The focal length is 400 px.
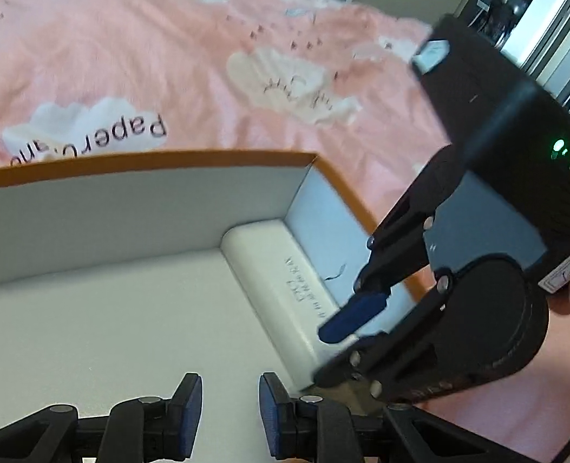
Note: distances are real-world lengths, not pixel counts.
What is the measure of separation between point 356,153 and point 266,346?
282 millimetres

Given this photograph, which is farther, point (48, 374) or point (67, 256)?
point (67, 256)

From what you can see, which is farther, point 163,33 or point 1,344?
point 163,33

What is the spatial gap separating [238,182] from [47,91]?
227 millimetres

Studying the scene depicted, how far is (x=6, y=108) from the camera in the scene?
32.8 centimetres

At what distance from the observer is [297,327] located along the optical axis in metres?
0.326

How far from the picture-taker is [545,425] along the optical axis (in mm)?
282

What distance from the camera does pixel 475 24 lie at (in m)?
3.903

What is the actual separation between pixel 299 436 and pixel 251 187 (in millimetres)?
272

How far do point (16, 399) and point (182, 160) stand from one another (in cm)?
21.1

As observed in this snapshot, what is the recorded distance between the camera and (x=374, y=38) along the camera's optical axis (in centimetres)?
97.6

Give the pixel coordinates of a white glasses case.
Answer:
(285,283)

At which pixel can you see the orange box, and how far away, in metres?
(122, 163), 0.262 metres

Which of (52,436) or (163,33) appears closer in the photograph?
(52,436)

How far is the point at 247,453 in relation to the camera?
258 millimetres

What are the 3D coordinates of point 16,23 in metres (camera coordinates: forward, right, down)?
(0.382, -0.324, -0.284)

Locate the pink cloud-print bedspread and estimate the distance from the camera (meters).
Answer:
[100, 50], 0.383 meters

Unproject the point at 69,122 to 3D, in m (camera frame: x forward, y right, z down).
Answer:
(0.351, -0.208, -0.115)

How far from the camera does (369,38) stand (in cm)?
96.7

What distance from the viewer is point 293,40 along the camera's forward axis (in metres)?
0.632
